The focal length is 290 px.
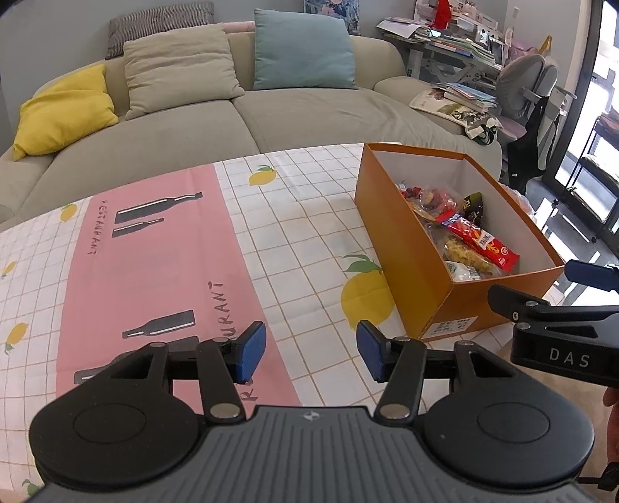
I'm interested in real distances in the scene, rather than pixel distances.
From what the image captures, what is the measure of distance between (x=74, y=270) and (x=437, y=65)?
1.886 metres

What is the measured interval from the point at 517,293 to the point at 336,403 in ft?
0.681

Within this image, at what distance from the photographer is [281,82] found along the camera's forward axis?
102.8 cm

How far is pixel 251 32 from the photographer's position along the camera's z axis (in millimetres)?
969

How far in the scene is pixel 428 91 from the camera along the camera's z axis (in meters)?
1.087

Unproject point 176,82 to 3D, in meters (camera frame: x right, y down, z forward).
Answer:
(-0.483, -0.632, 0.812)

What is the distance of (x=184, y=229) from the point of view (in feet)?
1.422

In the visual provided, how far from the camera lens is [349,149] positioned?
67.7 centimetres

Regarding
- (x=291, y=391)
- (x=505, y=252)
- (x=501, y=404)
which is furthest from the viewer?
(x=505, y=252)

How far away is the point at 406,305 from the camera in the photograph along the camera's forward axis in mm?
332

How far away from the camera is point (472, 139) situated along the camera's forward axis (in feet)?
3.057

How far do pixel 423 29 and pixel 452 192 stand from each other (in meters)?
1.358

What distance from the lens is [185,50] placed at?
816 millimetres

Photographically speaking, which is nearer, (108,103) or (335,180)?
(335,180)

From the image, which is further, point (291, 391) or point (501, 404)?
point (291, 391)

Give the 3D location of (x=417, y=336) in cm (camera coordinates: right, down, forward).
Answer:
(12.2, 8.9, 30.6)

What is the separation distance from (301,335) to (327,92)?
3.351 ft

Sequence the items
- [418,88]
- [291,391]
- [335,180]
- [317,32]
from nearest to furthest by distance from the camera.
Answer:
[291,391] < [335,180] < [317,32] < [418,88]

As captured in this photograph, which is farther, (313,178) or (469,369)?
(313,178)

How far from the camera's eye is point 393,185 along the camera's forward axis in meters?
0.348

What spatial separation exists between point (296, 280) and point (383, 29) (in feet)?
5.505

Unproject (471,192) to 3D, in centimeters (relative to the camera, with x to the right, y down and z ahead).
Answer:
(30.2, -12.3, 47.0)

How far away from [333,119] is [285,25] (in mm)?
622
